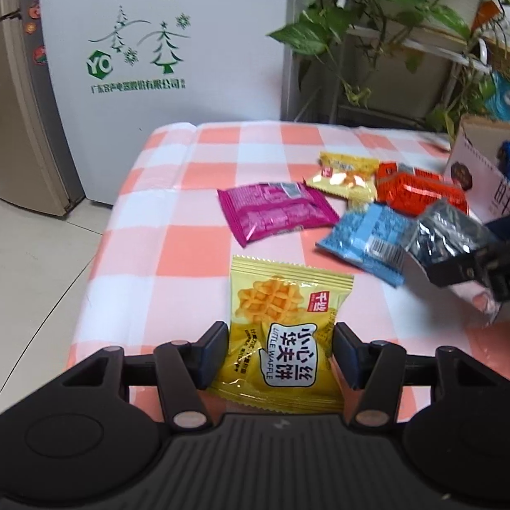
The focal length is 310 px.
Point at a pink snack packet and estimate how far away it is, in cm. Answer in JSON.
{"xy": [258, 211], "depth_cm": 25.1}
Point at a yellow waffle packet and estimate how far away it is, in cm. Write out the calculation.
Pixel: (343, 175)
Edges: (316, 173), (374, 181)
Apparent size = √((374 - 316)² + (181 - 173)²) = 59 px
True size ≈ 5.7 cm
Distance from the camera = focal length × true size / apparent size = 310 × 5.7 / 59 = 29.9 cm
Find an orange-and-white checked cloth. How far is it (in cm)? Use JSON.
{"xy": [158, 284], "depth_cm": 21.1}
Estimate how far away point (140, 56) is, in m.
0.39
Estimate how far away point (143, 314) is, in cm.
19.3
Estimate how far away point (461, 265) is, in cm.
15.1
